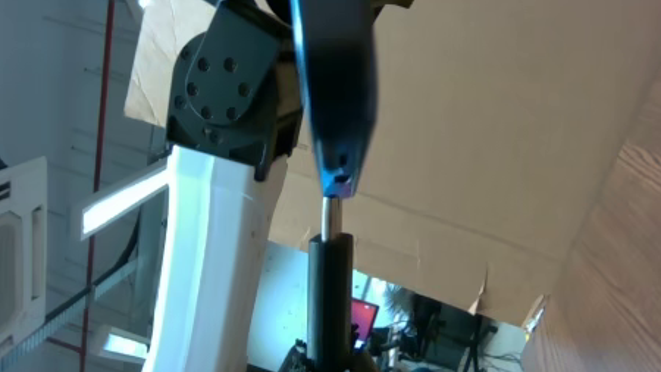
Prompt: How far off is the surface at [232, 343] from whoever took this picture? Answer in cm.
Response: 29.5 centimeters

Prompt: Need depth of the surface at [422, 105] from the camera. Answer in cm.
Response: 79.3 centimeters

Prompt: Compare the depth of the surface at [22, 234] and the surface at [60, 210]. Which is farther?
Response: the surface at [60, 210]

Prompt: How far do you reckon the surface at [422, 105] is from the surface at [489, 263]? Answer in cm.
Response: 31.7 centimeters

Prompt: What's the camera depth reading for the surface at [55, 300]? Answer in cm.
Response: 362.4 centimeters

